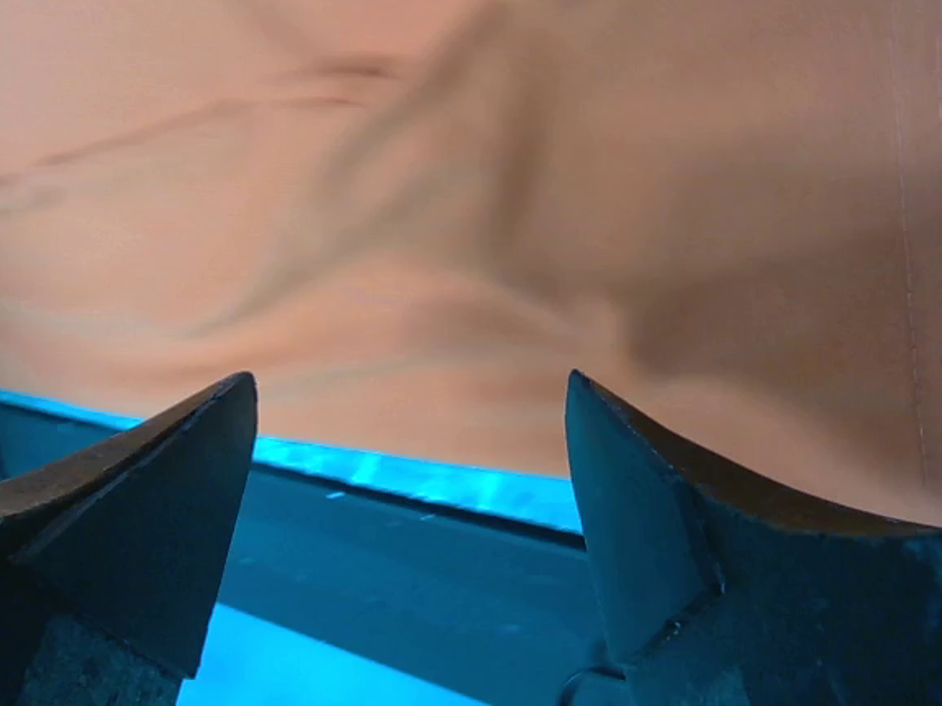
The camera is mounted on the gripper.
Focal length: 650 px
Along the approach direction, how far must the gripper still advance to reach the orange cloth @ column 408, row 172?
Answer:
around 4.9 cm
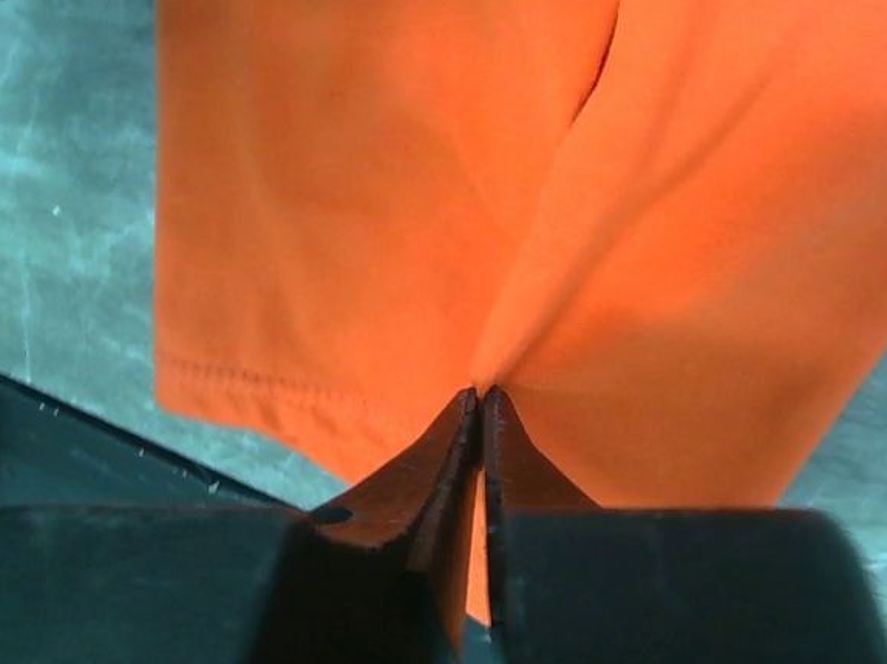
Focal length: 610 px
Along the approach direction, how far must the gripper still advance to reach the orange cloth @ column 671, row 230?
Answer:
around 2.5 cm
